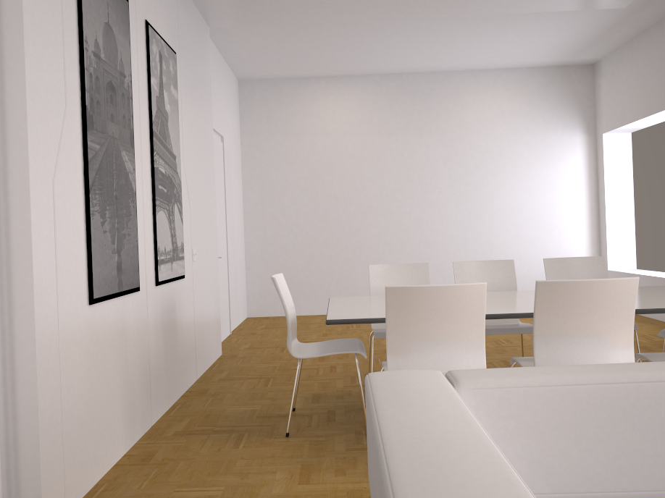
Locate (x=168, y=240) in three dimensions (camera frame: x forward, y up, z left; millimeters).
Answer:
(4559, 60, 1170)

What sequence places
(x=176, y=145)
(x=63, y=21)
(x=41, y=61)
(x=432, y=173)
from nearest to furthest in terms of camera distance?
(x=41, y=61) < (x=63, y=21) < (x=176, y=145) < (x=432, y=173)

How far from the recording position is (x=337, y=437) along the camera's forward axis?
12.3 feet

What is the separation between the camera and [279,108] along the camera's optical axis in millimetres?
9399

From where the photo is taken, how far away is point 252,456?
3.47 m

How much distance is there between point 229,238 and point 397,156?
2.83 m

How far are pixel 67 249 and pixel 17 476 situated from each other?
3.18 ft

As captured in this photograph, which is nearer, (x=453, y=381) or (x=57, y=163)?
(x=453, y=381)

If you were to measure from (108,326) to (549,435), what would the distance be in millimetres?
2604

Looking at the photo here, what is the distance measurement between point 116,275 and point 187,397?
5.34 feet

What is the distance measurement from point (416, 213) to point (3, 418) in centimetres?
740

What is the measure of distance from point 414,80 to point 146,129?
19.6 feet

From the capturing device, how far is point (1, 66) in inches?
100

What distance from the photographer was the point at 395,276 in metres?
5.05

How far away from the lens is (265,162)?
30.9 ft

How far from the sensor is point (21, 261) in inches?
101

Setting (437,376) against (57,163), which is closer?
(437,376)

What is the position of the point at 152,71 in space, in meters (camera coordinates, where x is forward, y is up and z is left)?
(4.30, 1.20, 1.22)

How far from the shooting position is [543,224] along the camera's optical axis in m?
9.40

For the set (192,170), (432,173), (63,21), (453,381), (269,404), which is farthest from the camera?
(432,173)

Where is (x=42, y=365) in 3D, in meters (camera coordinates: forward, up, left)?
(2.62, -0.48, 1.19)

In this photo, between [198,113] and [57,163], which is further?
[198,113]

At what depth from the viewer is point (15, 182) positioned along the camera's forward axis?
2.56m
